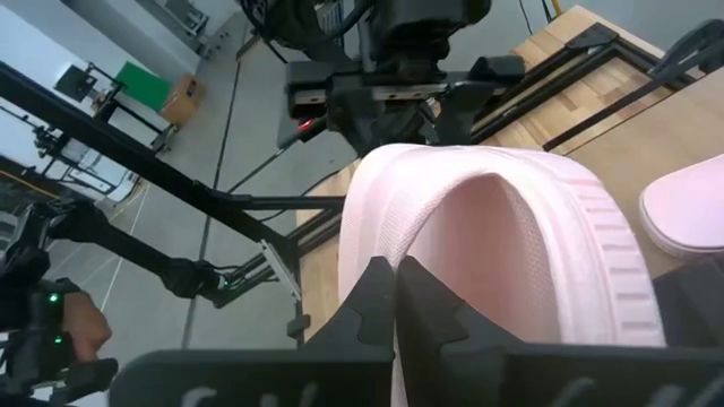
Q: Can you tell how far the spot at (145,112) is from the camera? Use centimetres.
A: 540.2 centimeters
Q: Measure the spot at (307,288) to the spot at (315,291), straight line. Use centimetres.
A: 2.6 centimeters
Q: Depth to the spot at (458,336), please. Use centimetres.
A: 6.1 centimeters
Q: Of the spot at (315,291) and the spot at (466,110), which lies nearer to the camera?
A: the spot at (466,110)
